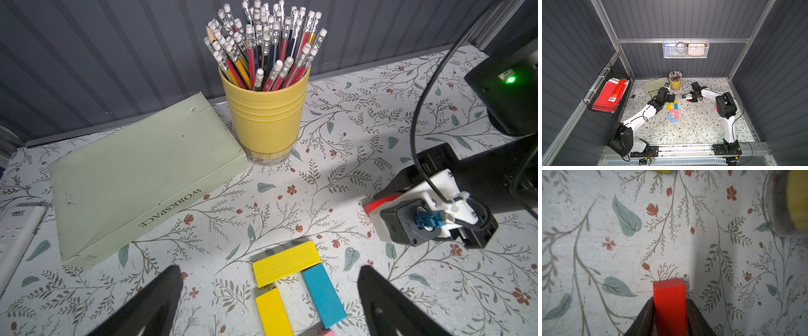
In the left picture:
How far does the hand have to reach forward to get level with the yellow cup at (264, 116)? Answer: Still 17.4 centimeters.
